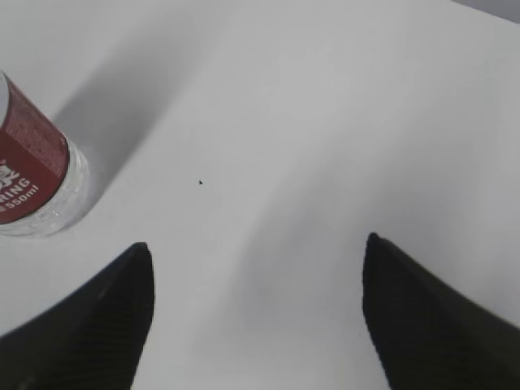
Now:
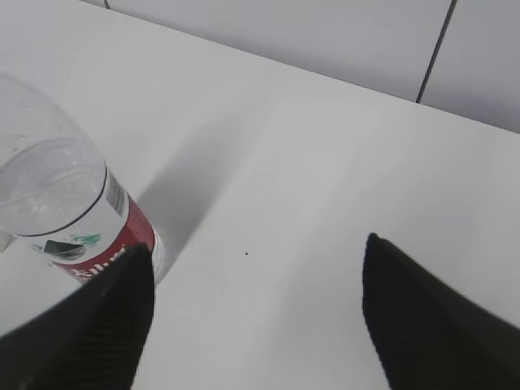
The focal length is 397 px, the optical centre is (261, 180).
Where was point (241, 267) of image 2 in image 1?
[190, 200]
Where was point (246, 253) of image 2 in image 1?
[200, 182]
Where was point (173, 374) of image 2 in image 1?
hidden
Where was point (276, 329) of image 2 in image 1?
[231, 276]
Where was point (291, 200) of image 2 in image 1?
[258, 116]
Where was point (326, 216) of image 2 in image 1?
[301, 137]
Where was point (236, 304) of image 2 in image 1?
[180, 245]
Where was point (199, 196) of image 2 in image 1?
[140, 109]
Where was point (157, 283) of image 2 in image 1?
[79, 217]
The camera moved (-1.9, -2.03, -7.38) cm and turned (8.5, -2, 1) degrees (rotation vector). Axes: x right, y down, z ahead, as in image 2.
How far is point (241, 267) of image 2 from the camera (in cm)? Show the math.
Same point in image 1: (190, 200)
Lens distortion: small
Corrected for the turn = (190, 200) rotated by (-8.5, 2, -1) degrees = (204, 261)
Shift in x = 204 - 241 = -37 px
Pixels from centre = 204 - 261 = -57 px
Depth = (focal length · move right - pixels from centre · move ahead) / shift = (397 · (-1.9) - (-57) · (-7.38)) / (-37) = (-754.3 - 420.66) / (-37) = -1174.96 / (-37) = 31.8 cm
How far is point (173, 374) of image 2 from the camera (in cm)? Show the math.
Same point in image 1: hidden, so can't triangulate
Estimated depth ≈ 27.9 cm
